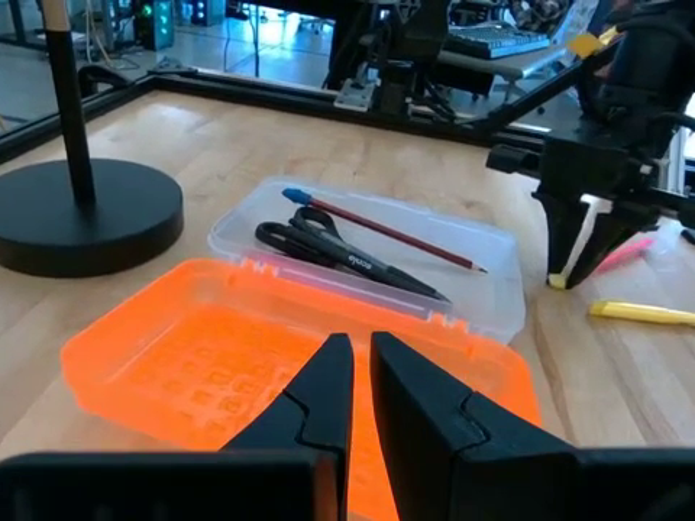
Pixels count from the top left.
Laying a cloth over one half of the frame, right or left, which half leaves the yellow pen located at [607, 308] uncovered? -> Left.
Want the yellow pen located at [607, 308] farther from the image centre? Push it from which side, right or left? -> Left.
